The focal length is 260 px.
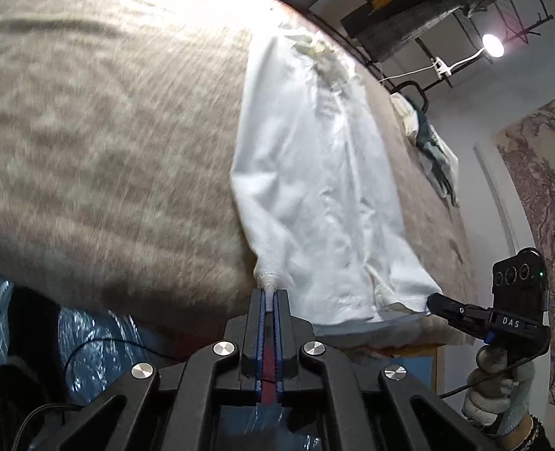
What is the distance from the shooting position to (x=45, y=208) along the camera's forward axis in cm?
9.2

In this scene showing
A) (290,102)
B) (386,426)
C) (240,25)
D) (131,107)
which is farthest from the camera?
(240,25)

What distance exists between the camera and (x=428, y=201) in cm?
43.9

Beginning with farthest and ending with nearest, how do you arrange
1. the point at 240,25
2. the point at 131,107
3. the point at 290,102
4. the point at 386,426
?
the point at 240,25 > the point at 290,102 > the point at 131,107 > the point at 386,426

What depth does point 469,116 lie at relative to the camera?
46.58 inches

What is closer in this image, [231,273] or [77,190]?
[77,190]

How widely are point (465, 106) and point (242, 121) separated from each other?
1.74m

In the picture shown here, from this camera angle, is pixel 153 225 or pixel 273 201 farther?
pixel 273 201

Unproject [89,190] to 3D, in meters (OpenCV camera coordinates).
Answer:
(-0.097, -0.019, 0.110)

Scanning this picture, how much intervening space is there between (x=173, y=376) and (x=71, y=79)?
192 millimetres

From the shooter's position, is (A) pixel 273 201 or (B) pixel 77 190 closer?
(B) pixel 77 190

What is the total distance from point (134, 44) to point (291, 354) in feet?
0.81

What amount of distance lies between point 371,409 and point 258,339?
0.155ft

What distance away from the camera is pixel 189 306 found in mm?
124

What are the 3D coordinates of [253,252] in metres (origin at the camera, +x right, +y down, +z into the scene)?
(-0.013, 0.015, 0.145)

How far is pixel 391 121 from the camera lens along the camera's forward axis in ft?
1.60

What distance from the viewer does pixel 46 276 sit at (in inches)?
3.49

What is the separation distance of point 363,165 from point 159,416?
0.29 meters

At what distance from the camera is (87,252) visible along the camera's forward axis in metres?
0.10

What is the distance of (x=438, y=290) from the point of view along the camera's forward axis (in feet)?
0.78

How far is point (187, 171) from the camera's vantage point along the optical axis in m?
0.15

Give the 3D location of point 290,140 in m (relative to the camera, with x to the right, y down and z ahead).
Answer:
(0.011, -0.072, 0.213)

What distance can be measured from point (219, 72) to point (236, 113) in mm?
53
